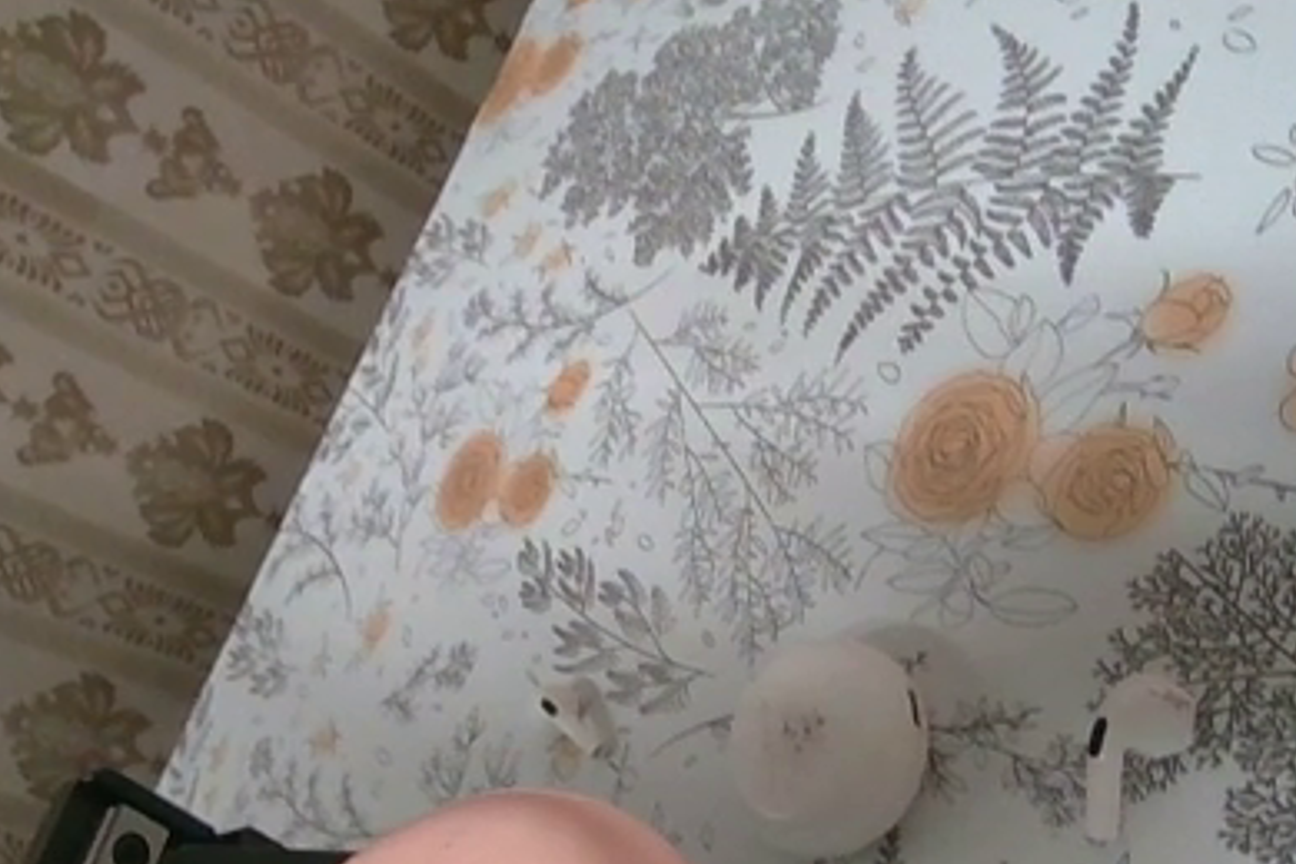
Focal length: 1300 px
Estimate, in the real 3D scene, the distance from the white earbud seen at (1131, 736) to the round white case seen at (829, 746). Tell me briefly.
Estimated: 6.3 cm.
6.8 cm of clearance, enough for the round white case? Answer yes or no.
Yes
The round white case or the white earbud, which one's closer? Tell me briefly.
The white earbud, it seems.
